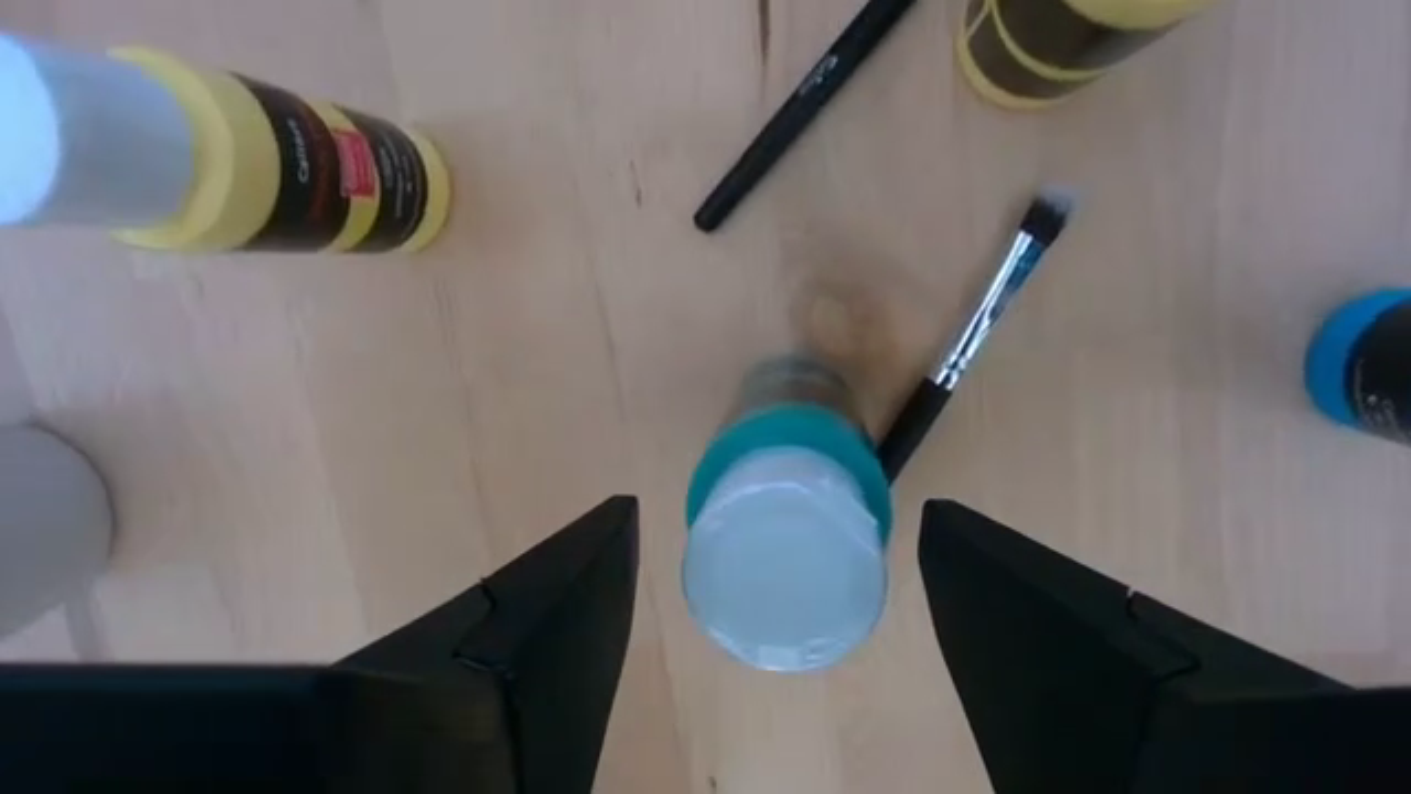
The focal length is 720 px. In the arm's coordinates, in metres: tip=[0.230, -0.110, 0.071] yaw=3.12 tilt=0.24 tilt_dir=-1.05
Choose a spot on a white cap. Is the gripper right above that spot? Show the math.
White cap: pixel (785, 541)
Where the gripper would land: (778, 528)
Gap right in the image ≈ 0.002 m
Gap up in the image ≈ 0.004 m
Image right, in the arm's axes = (cos(yaw), sin(yaw)) = (cos(3.12), sin(3.12)) = (-1.000, 0.022)
Image up, in the arm's axes = (-sin(yaw), cos(yaw)) = (-0.022, -1.000)
Move = gap right × image right + gap up × image up = 0.002 × (-1.000, 0.022) + 0.004 × (-0.022, -1.000) = (-0.002, -0.004) m
Target = tip + move = (0.230, -0.110) + (-0.002, -0.004) = (0.228, -0.114) m
Distance to move = √((-0.002)² + (-0.004)²) = 0.004 m
Lined up (within 0.02 m)? 0.004 < 0.02, so yes
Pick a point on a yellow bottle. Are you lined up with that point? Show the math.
Yellow bottle: pixel (263, 179)
Where the gripper would land: (778, 528)
Gap right in the image ≈ -0.091 m
Gap up in the image ≈ 0.056 m
Image right, in the arm's axes = (cos(yaw), sin(yaw)) = (cos(3.12), sin(3.12)) = (-1.000, 0.022)
Image up, in the arm's axes = (-sin(yaw), cos(yaw)) = (-0.022, -1.000)
Move = gap right × image right + gap up × image up = -0.091 × (-1.000, 0.022) + 0.056 × (-0.022, -1.000) = (0.090, -0.058) m
Target = tip + move = (0.230, -0.110) + (0.090, -0.058) = (0.320, -0.168) m
Distance to move = √(0.090² + (-0.058)²) = 0.107 m
Lined up (within 0.02 m)? 0.107 ≥ 0.02, so no
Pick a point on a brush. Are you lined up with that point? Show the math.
Brush: pixel (968, 331)
Where the gripper would land: (778, 528)
Gap right in the image ≈ 0.044 m
Gap up in the image ≈ 0.026 m
Image right, in the arm's axes = (cos(yaw), sin(yaw)) = (cos(3.12), sin(3.12)) = (-1.000, 0.022)
Image up, in the arm's axes = (-sin(yaw), cos(yaw)) = (-0.022, -1.000)
Move = gap right × image right + gap up × image up = 0.044 × (-1.000, 0.022) + 0.026 × (-0.022, -1.000) = (-0.045, -0.025) m
Target = tip + move = (0.230, -0.110) + (-0.045, -0.025) = (0.185, -0.135) m
Distance to move = √((-0.045)² + (-0.025)²) = 0.051 m
Lined up (within 0.02 m)? 0.051 ≥ 0.02, so no
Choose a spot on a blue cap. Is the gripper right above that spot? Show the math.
Blue cap: pixel (1356, 362)
Where the gripper would land: (778, 528)
Gap right in the image ≈ 0.124 m
Gap up in the image ≈ 0.021 m
Image right, in the arm's axes = (cos(yaw), sin(yaw)) = (cos(3.12), sin(3.12)) = (-1.000, 0.022)
Image up, in the arm's axes = (-sin(yaw), cos(yaw)) = (-0.022, -1.000)
Move = gap right × image right + gap up × image up = 0.124 × (-1.000, 0.022) + 0.021 × (-0.022, -1.000) = (-0.124, -0.018) m
Target = tip + move = (0.230, -0.110) + (-0.124, -0.018) = (0.106, -0.128) m
Distance to move = √((-0.124)² + (-0.018)²) = 0.125 m
Lined up (within 0.02 m)? 0.125 ≥ 0.02, so no
